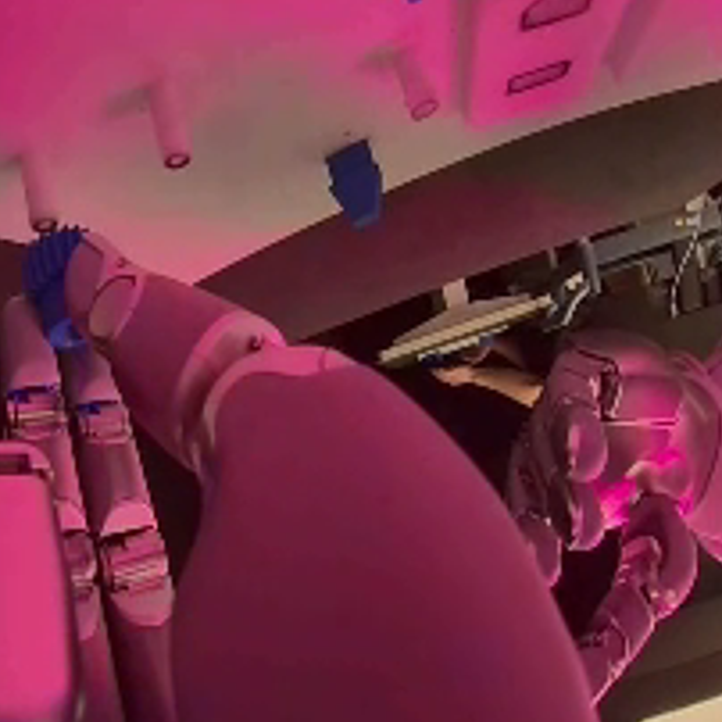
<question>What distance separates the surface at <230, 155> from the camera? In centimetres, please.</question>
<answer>16.3</answer>
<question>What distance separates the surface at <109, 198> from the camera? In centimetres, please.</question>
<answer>14.9</answer>
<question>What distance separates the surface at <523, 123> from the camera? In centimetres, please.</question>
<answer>21.8</answer>
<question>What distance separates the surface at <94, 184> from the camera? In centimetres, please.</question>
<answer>13.7</answer>
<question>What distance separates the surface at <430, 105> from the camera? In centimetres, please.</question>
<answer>14.6</answer>
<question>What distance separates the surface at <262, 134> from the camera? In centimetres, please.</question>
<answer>15.9</answer>
